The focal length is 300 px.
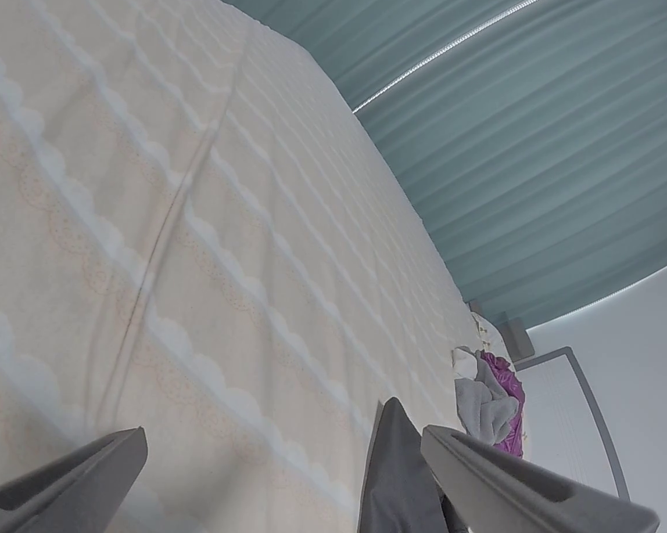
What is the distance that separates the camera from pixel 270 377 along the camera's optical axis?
0.19 m

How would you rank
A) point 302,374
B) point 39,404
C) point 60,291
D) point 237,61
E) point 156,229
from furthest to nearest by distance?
point 237,61 → point 302,374 → point 156,229 → point 60,291 → point 39,404

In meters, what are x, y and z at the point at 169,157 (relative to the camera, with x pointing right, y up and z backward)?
(-0.118, 0.084, -0.196)

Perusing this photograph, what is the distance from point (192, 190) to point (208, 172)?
34mm

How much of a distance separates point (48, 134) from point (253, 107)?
28.9 centimetres

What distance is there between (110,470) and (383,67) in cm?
171.4

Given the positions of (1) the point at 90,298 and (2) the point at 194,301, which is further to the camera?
(2) the point at 194,301

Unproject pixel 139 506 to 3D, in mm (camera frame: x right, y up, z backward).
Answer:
(-80, -103, -88)

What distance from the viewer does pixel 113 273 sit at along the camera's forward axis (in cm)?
12.8

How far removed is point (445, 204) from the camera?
1628mm

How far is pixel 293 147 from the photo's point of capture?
0.42 meters

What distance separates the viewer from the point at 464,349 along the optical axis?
0.78m

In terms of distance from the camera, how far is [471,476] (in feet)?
0.21

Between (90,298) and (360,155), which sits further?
(360,155)

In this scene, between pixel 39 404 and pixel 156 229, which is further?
pixel 156 229

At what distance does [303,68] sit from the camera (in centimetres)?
86.2

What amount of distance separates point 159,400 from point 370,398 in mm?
223

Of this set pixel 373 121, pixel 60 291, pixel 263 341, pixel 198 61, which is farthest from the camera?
pixel 373 121

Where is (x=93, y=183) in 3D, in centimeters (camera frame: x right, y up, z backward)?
(-13.4, 5.0, -13.5)

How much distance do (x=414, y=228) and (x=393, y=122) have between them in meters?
0.73

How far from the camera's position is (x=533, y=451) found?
3.688 ft

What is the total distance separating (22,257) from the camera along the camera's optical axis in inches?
3.49

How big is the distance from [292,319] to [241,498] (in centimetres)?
13.9
